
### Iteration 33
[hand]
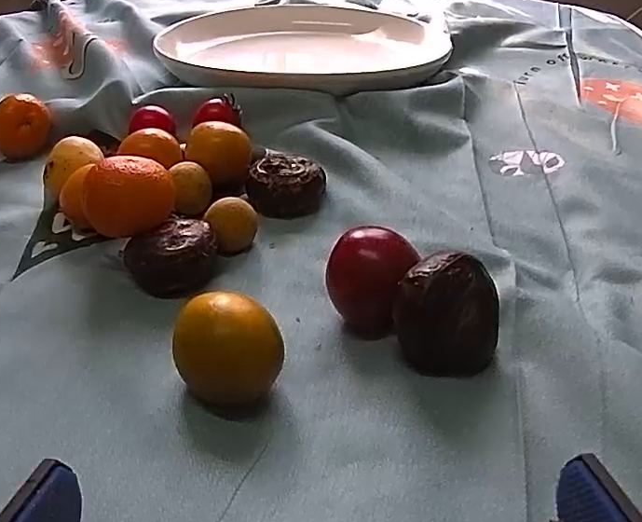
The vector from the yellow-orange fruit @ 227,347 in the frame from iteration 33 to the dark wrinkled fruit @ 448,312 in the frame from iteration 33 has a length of 3.0 inches.

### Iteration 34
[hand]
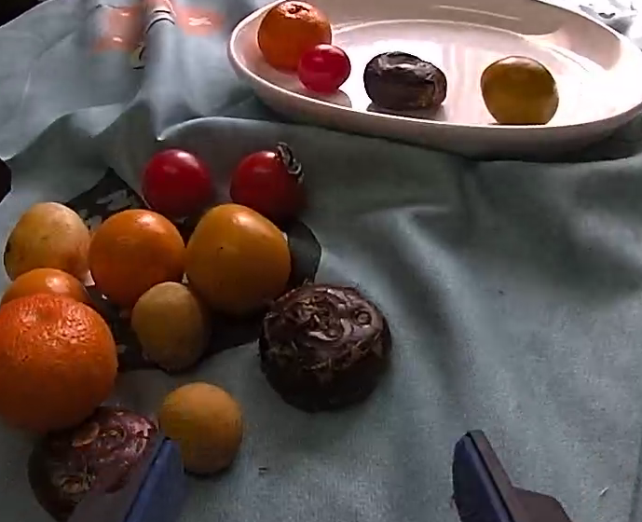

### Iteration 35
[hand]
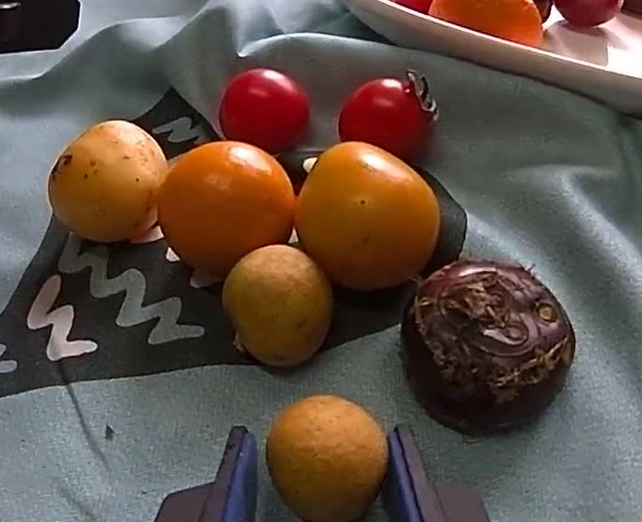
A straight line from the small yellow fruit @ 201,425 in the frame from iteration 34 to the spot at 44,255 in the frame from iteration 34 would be 4.1 inches long.

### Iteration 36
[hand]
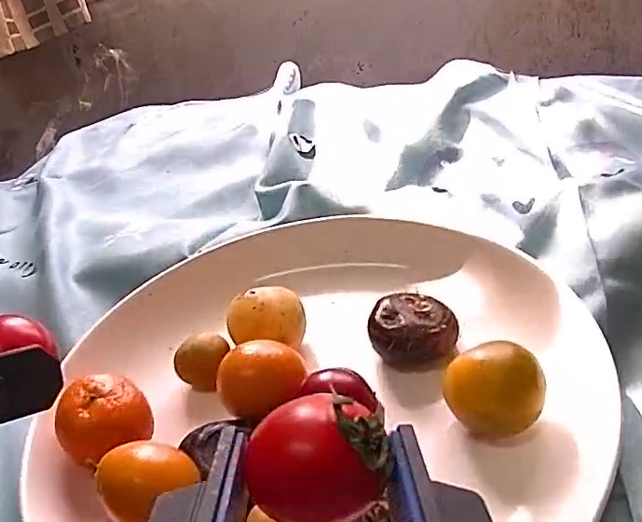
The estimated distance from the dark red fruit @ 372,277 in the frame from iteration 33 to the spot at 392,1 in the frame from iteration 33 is 24.0 inches.
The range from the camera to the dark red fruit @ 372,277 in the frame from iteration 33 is 8.5 inches.
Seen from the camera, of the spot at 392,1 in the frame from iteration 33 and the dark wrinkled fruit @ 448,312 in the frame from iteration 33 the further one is the spot at 392,1 in the frame from iteration 33.
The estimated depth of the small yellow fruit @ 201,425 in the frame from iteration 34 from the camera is 6.0 inches.
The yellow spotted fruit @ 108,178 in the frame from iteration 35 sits 6.2 inches from the camera.
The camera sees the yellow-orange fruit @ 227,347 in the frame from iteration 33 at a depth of 7.2 inches.
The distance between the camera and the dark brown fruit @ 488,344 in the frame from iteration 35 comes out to 4.8 inches.
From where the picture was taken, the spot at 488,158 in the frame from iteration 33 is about 13.8 inches away.
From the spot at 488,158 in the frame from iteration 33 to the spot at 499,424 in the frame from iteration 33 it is 8.3 inches.
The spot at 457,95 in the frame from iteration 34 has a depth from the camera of 12.3 inches.
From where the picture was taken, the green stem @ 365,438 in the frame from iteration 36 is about 4.2 inches away.
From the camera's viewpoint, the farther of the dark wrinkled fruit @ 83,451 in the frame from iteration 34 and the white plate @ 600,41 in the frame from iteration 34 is the white plate.
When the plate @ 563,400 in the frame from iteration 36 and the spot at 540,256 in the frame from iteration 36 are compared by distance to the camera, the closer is the plate @ 563,400 in the frame from iteration 36.
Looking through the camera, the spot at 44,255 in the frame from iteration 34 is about 8.1 inches away.
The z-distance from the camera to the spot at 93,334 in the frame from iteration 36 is 11.3 inches.
